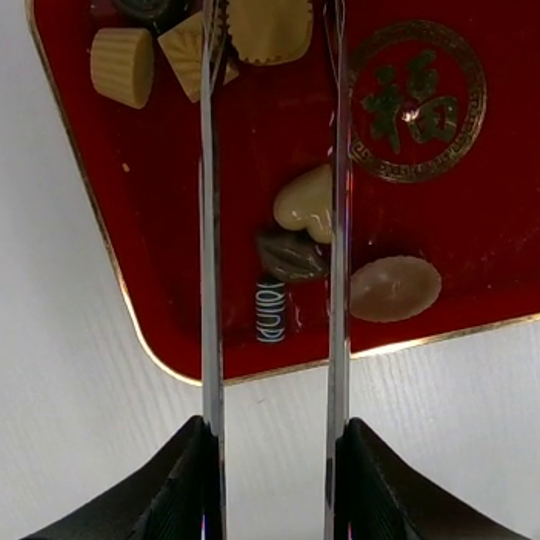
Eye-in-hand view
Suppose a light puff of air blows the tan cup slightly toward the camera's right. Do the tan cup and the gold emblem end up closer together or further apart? Closer together.
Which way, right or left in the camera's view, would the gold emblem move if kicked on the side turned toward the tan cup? Right.
